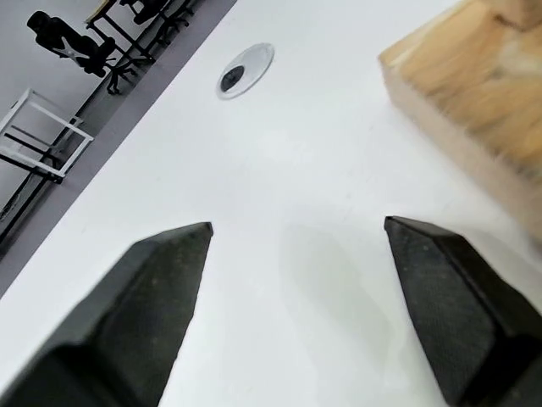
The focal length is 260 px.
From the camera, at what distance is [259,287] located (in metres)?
0.134

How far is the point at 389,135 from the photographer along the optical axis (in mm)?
133

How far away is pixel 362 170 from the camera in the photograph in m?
0.133

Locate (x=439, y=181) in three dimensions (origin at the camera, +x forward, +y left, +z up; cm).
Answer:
(10.8, -6.7, 1.4)

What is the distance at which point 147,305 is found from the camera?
0.060 meters

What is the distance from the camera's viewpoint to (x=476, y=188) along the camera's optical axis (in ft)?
0.329

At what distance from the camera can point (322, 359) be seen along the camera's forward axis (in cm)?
10.2

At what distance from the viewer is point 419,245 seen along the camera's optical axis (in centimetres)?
7.5

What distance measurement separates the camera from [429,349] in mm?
69

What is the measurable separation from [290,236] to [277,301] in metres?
0.034

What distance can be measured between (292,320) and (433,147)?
101mm

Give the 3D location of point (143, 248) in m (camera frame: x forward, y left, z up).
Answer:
(0.066, 0.035, -0.008)

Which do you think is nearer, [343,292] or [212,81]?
[343,292]

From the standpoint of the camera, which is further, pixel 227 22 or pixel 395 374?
pixel 227 22

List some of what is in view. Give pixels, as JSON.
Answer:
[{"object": "cable grommet", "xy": [246, 69]}]

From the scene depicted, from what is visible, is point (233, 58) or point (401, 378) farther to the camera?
point (233, 58)

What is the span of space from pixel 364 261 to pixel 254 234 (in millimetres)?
67

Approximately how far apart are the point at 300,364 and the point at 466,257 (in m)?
0.077
